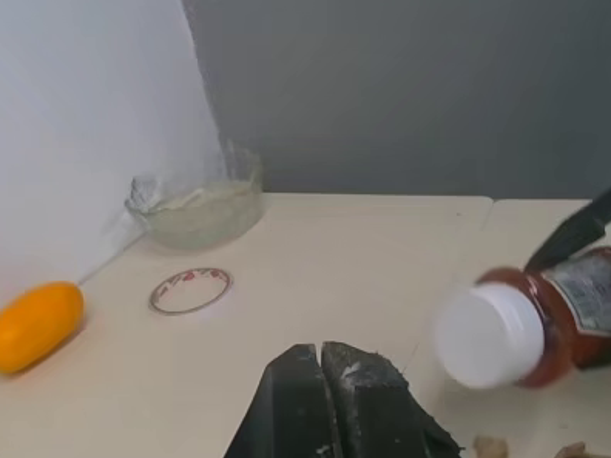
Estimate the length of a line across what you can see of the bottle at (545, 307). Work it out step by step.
Actual size ≈ 5.3 cm
Edges: (526, 272), (576, 366)
Size in pixels = √((576 - 526)² + (366 - 272)²) = 106 px
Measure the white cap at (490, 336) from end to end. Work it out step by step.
Actual size ≈ 5.1 cm
Edges: (435, 336), (543, 336)
Size in pixels = 543 - 435 = 108 px
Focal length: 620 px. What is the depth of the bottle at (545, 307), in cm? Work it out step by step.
Distance = focal length × actual size / size in pixels = 620 × 5.3 / 106 = 31.0 cm
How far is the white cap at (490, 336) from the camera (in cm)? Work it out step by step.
Distance = focal length × actual size / size in pixels = 620 × 5.1 / 108 = 29.3 cm
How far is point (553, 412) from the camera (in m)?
0.361
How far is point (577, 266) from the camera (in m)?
0.318
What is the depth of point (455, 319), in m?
0.304
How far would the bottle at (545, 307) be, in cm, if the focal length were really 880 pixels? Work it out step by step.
Distance = focal length × actual size / size in pixels = 880 × 5.3 / 106 = 44.0 cm
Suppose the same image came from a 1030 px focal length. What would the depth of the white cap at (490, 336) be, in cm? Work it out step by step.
Distance = focal length × actual size / size in pixels = 1030 × 5.1 / 108 = 48.6 cm
